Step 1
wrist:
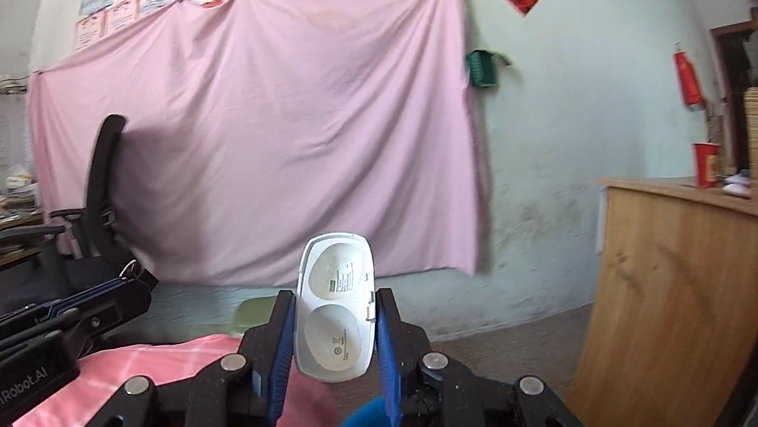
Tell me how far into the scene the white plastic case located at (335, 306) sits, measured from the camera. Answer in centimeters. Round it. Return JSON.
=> {"value_cm": 10}
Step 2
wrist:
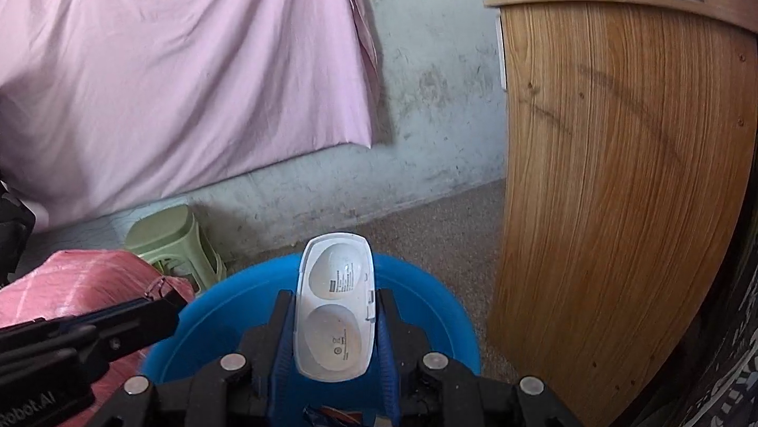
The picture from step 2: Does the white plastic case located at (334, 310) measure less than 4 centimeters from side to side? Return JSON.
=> {"value": true}
